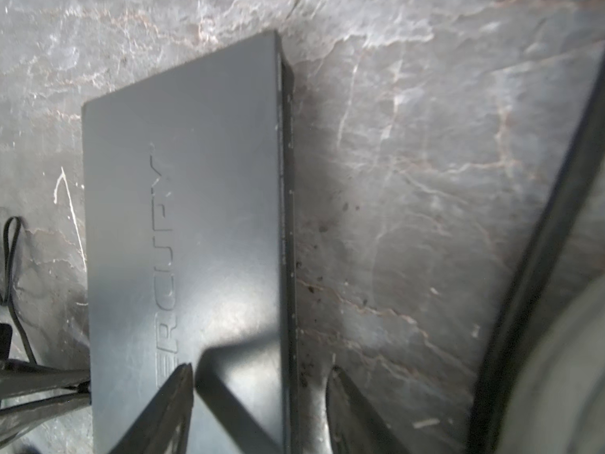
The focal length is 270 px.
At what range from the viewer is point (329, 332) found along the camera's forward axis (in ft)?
0.337

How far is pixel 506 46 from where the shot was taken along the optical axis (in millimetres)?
85

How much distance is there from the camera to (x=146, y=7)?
0.129m

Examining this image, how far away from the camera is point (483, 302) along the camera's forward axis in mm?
88

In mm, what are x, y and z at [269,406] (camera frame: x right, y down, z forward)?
(-11, 52, 82)

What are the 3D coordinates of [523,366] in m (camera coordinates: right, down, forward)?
(0.057, 0.034, 0.080)

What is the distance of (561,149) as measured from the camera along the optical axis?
0.271 ft

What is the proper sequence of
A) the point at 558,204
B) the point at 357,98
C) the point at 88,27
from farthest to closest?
the point at 88,27 → the point at 357,98 → the point at 558,204

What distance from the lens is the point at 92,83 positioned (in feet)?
0.476

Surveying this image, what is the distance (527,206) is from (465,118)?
28 mm

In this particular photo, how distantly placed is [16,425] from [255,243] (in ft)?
0.511

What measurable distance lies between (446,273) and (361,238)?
0.087ft

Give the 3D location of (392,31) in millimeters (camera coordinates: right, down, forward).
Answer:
(29, -61, 94)

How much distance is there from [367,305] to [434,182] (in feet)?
0.143

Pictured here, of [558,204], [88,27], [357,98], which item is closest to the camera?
[558,204]

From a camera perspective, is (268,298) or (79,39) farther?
(79,39)

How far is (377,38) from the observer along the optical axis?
0.313 feet

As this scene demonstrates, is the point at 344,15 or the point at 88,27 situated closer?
the point at 344,15

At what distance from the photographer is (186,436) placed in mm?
81

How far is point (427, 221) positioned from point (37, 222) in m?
0.249

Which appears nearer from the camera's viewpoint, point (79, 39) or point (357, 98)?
point (357, 98)

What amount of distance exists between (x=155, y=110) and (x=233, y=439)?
116mm

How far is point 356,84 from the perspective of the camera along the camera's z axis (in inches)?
3.85
